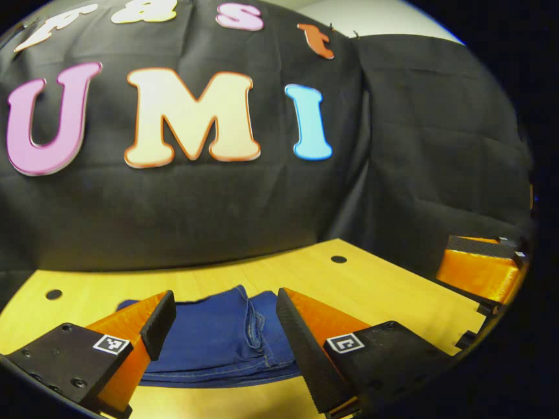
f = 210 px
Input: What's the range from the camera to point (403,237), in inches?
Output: About 28.9 in.
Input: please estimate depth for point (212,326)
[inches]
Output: About 12.2 in.
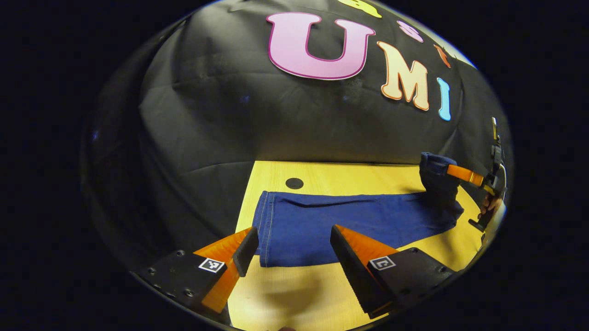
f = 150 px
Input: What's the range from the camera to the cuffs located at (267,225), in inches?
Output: About 12.0 in.
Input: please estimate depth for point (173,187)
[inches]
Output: About 17.8 in.
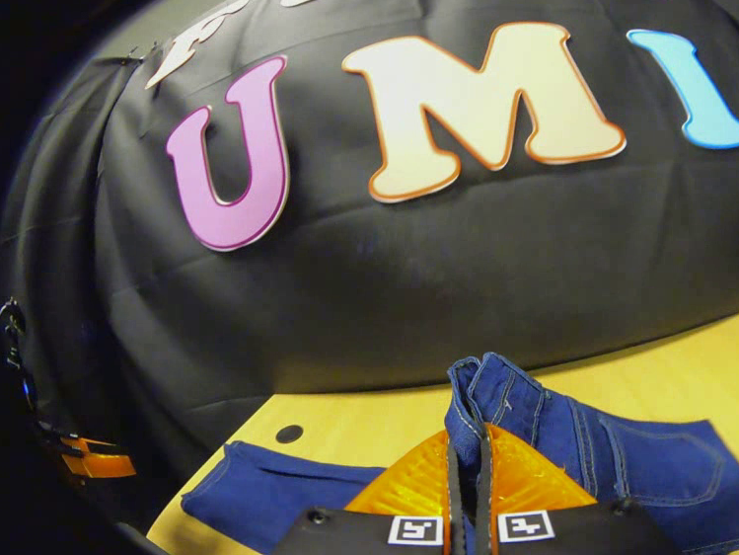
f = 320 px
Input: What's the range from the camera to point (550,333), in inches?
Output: About 15.8 in.
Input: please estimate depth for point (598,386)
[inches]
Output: About 12.4 in.
